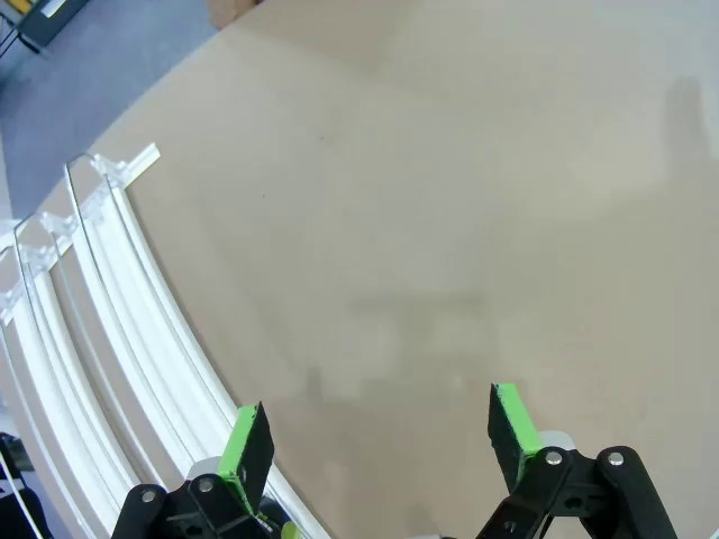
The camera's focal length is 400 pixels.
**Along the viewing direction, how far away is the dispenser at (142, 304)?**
0.267 m.

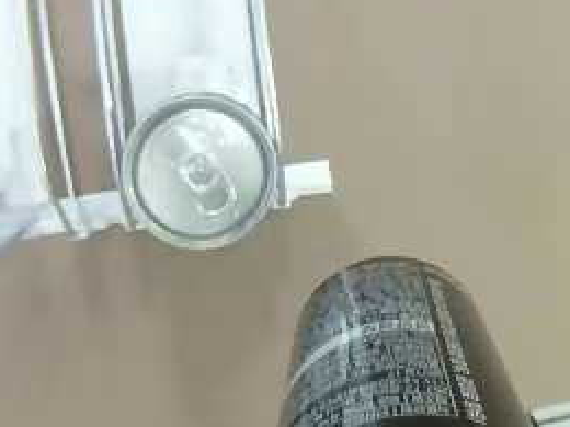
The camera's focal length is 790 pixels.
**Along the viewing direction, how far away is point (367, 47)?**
0.427 m.

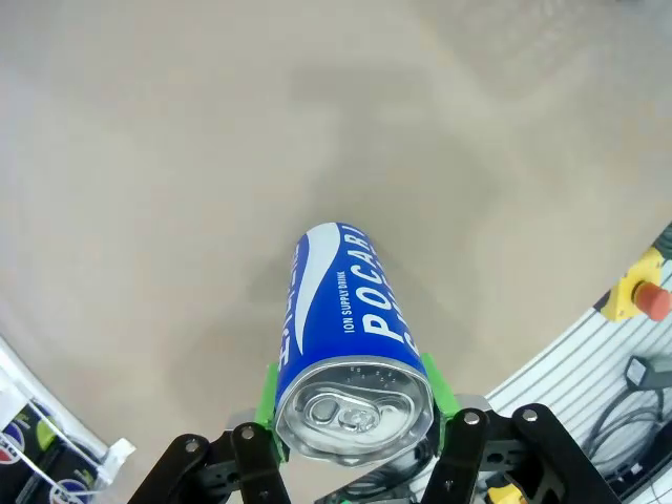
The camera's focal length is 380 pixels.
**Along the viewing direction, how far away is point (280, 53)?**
0.198 m.

